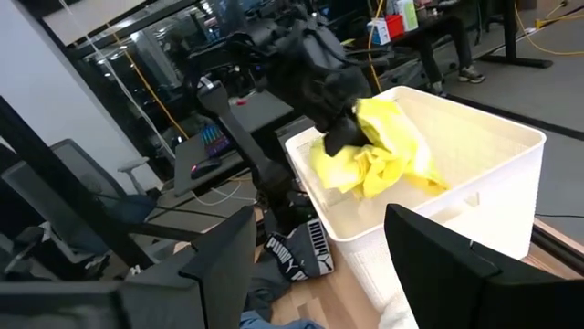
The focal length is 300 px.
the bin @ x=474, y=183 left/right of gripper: Right
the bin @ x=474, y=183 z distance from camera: 349 millimeters
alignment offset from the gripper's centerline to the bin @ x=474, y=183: Right by 199 millimeters, then down by 88 millimeters
